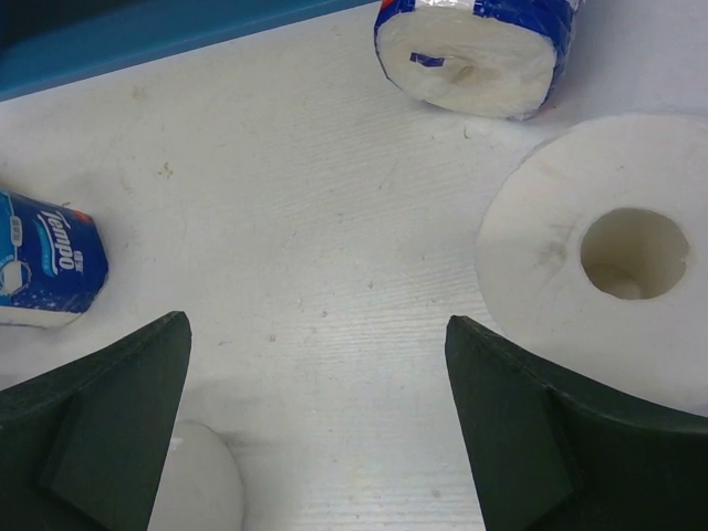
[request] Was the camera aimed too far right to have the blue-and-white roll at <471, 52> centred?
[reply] No
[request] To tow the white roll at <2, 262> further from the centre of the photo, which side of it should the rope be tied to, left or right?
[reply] Left
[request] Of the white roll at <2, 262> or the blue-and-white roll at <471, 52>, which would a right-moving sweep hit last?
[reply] The blue-and-white roll
